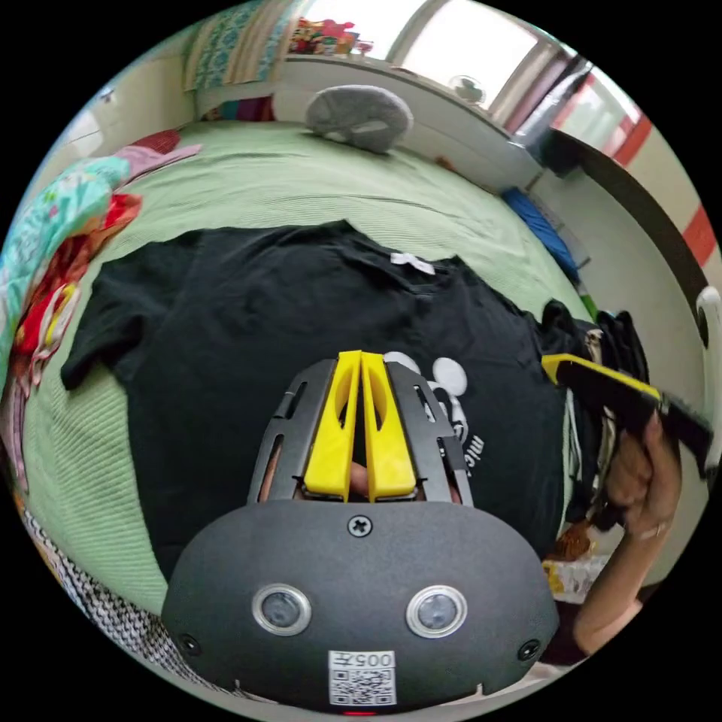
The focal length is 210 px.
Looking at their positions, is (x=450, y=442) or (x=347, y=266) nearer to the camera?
(x=450, y=442)

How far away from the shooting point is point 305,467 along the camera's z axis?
6.7 centimetres

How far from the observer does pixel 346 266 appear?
25.3cm

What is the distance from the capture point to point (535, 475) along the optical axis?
242 millimetres

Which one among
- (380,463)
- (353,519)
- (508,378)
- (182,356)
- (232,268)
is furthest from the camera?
(508,378)

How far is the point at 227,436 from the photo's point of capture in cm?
15.4

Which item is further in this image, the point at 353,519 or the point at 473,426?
the point at 473,426

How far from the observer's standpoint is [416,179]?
1.895 ft

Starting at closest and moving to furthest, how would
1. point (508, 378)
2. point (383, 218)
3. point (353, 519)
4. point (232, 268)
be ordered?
point (353, 519) < point (232, 268) < point (508, 378) < point (383, 218)

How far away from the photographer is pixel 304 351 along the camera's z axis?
0.665ft

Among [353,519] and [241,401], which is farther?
[241,401]

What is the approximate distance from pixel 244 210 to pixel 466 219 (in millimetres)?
617

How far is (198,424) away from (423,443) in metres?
0.181

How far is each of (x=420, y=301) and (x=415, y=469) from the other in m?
0.250

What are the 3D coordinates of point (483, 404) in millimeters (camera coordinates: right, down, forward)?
(162, 51, 261)

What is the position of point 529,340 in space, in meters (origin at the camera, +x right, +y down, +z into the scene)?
(0.329, -0.053, 0.345)

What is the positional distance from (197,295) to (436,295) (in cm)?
31.2

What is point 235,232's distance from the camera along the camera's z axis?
0.225m

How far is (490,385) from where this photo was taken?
10.88 inches

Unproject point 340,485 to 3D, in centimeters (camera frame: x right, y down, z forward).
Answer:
(-0.8, 3.8, 6.3)

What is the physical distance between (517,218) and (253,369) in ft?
5.040

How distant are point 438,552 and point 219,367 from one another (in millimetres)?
203

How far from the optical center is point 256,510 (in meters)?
0.048
